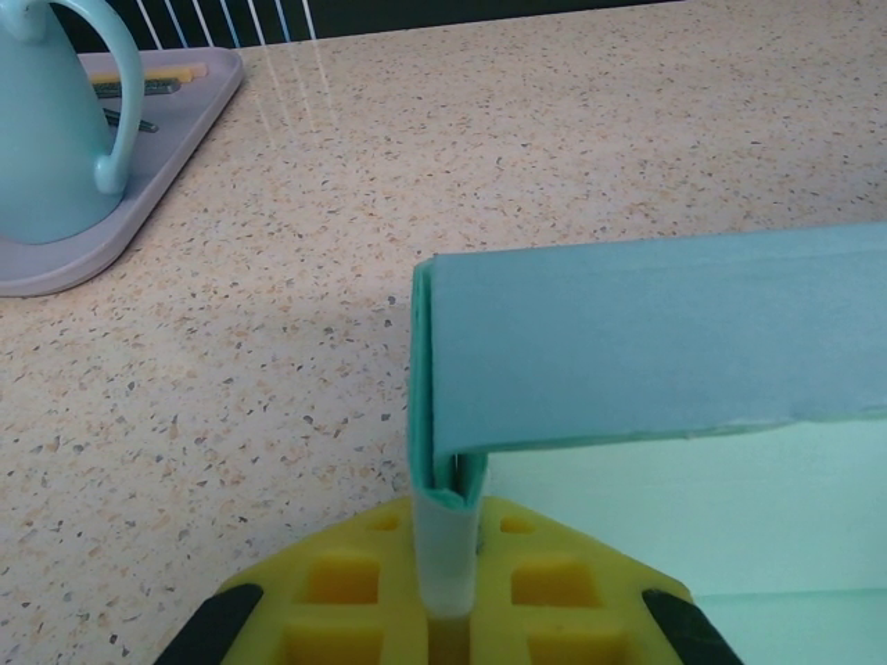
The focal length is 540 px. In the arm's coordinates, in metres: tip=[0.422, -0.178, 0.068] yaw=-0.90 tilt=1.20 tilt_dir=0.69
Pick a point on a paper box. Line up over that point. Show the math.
Paper box: at (653, 348)
Where the gripper would land: (450, 529)
Error right in the image ≈ 0.023 m
Error up in the image ≈ 0.001 m
Image right, in the arm's axes = (cos(yaw), sin(yaw)) = (cos(-0.90), sin(-0.90)) = (0.622, -0.783)
Image up, in the arm's axes = (-sin(yaw), cos(yaw)) = (0.783, 0.622)
Move = error right * image right + error up * image up = 0.023 * (0.622, -0.783) + 0.001 * (0.783, 0.622) = (0.015, -0.017) m
New position = tip + move = (0.422, -0.178) + (0.015, -0.017) = (0.437, -0.195) m
Length of the move = sqrt(0.015^2 + (-0.017)^2) = 0.023 m
Lined up before moving (within 0.02 m)? 0.023 >= 0.02, so no
